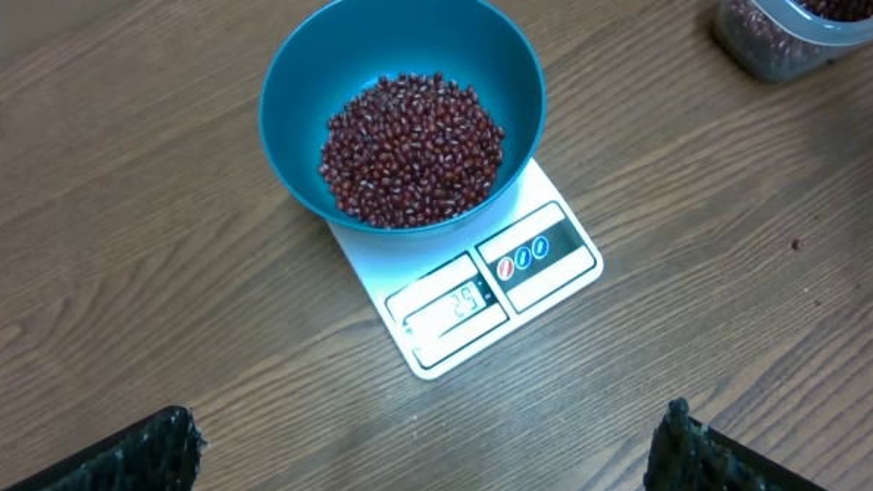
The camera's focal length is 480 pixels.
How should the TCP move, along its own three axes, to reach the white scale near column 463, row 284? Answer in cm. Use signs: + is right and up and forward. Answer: [2.3, -8.3, 21.8]
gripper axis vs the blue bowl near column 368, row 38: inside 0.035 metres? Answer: no
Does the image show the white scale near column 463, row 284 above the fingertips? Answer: yes
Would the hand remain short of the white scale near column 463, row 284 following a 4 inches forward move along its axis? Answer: yes
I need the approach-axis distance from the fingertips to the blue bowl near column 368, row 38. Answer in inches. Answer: 11.3
